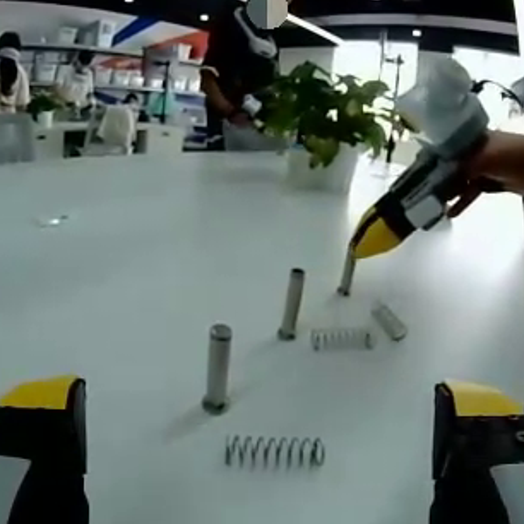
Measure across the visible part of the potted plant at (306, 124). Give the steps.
Physical size ≈ 33.7 cm
Edge pixels: (261, 113), (384, 144)
Size in the image = √((384 − 261)² + (144 − 113)²) = 127 px
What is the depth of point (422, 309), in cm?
35.0
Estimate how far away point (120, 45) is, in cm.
437.1
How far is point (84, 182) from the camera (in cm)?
73.6
